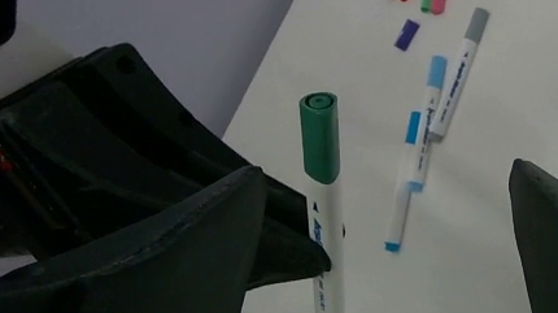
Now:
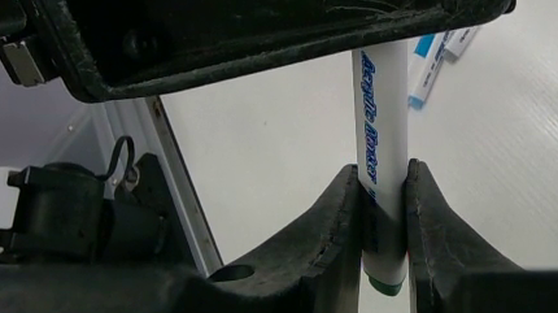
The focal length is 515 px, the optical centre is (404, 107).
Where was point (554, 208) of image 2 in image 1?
hidden
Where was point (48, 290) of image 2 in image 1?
on the gripper
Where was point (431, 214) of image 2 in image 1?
on the gripper
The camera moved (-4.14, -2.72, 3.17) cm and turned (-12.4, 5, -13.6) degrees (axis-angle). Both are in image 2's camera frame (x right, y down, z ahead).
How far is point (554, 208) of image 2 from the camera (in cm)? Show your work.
Match in image 1: hidden, so can't triangulate
Estimated depth ≈ 32.0 cm
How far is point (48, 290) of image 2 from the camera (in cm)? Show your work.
Match in image 1: it moves with the camera, so can't triangulate
Estimated depth ≈ 3.3 cm
